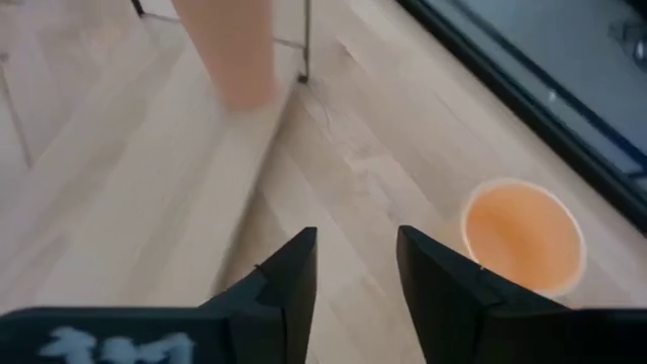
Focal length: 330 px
Input: Does point (238, 200) fall at a range of less than 66 cm from the camera?
[A] No
[B] Yes
Output: [B] Yes
Input: Tell me if point (492, 242) is beyond 49 cm from the camera.
[A] Yes
[B] No
Output: [B] No
Input: Okay, point (523, 225) versus point (507, 149): which one's closer to the camera?
[A] point (507, 149)
[B] point (523, 225)
Output: [B] point (523, 225)
Input: Between point (281, 163) and point (380, 323), which is at greater depth?
[A] point (281, 163)
[B] point (380, 323)
Output: [A] point (281, 163)
Input: Estimate the distance between the camera and point (569, 114).
[A] 141 cm
[B] 218 cm
Output: [A] 141 cm
Input: Find the distance between point (569, 114) and point (507, 149).
[A] 567 cm
[B] 68 cm
[C] 138 cm
[D] 280 cm
Output: [C] 138 cm
